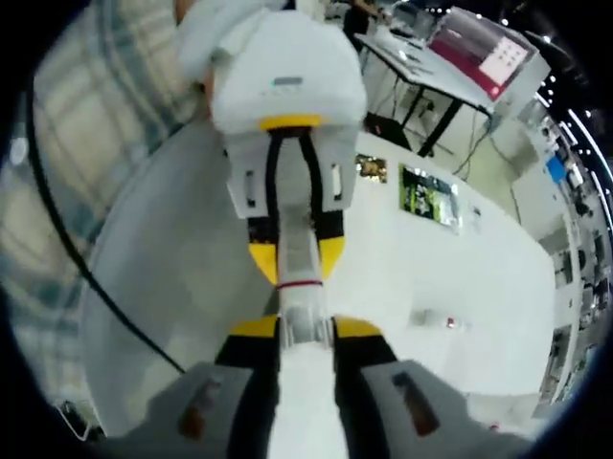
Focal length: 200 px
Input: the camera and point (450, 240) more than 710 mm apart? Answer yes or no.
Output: No
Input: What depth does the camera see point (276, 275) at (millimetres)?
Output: Somewhere near 165 mm.
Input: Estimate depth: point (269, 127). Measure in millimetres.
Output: 70 mm from the camera.
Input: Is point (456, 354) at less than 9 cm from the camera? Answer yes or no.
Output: No
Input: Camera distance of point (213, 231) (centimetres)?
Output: Point (213, 231) sits about 26.3 cm away.
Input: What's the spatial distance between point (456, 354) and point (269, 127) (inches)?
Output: I'd say 15.8 in.
